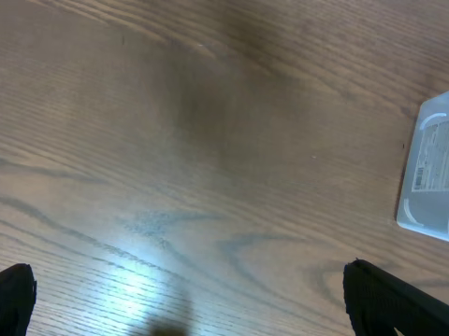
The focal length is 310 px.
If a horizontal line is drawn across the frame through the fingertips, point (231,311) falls below it.
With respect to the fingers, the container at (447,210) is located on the right.
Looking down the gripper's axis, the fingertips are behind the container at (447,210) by 0.16 m.
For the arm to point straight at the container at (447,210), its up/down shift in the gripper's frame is 0.09 m down.
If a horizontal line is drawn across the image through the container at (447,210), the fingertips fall below it.
